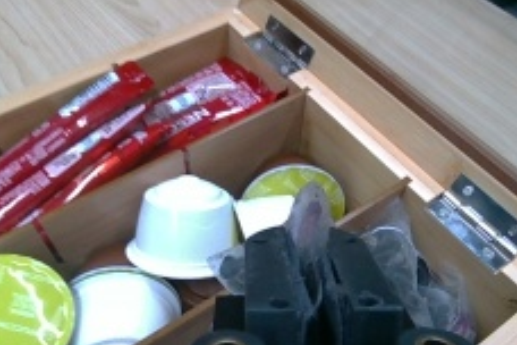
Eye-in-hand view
**Question:** Trimming one side off the image so that the lid located at column 511, row 119 stays in, which side goes, the right or left?
(A) left
(B) right
**Answer:** (A) left

**Question:** Sweeping a ruler's edge top-to-bottom across the picture, which object does it meet first, the lid located at column 511, row 119 or the metal hinge located at column 484, row 225?
(A) the lid
(B) the metal hinge
**Answer:** (A) the lid

**Question:** Which half of the photo could you skip when looking for the lid located at column 511, row 119, left or right?
(A) left
(B) right
**Answer:** (A) left

